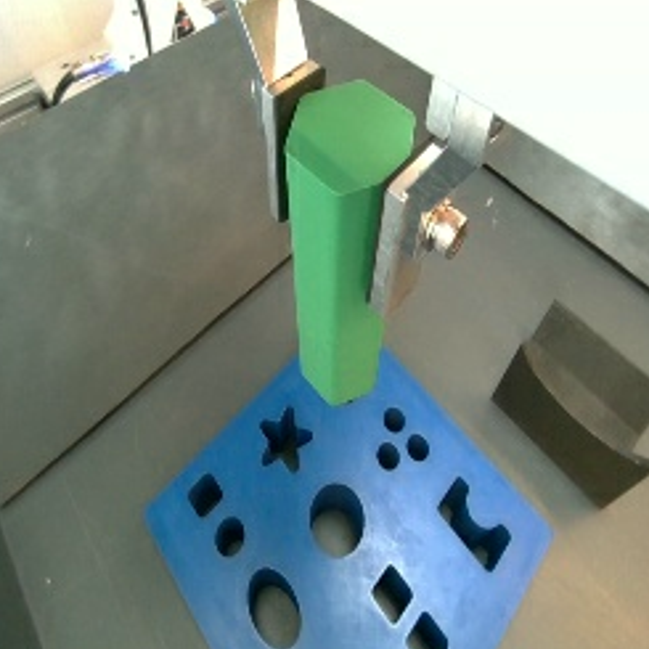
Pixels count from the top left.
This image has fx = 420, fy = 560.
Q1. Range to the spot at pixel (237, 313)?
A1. about 47 cm

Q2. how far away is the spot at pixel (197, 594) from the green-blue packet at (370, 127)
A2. not in view

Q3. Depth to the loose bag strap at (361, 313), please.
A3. no loose bag strap in this image

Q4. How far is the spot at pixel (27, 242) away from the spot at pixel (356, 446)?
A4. about 33 cm

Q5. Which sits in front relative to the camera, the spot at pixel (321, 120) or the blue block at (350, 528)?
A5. the spot at pixel (321, 120)

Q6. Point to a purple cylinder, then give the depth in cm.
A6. not in view

